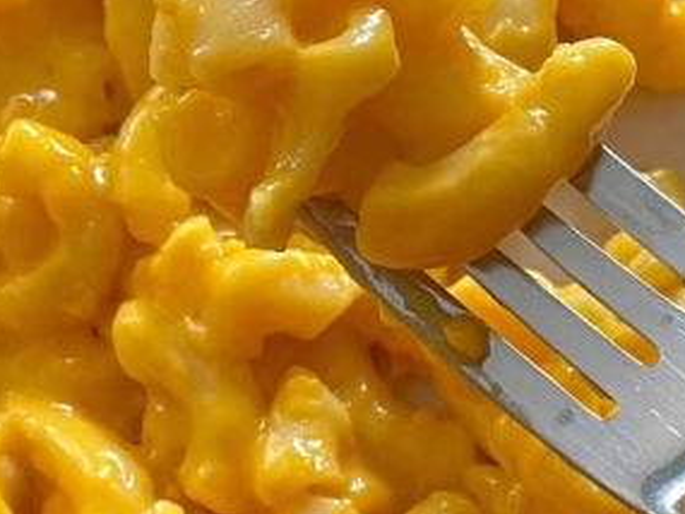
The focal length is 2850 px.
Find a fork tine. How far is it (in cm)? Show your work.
Location: (469, 347)
Opposite edges: (304, 207), (611, 467)
Size in the image = √((611 − 304)² + (467 − 207)²) = 402 px
Actual size ≈ 3.6 cm
Distance from the camera = focal length × actual size ÷ size in the image = 2850 × 3.6 ÷ 402 = 25.5 cm
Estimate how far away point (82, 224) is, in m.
0.285
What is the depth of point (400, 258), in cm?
25.3
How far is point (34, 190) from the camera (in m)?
0.285
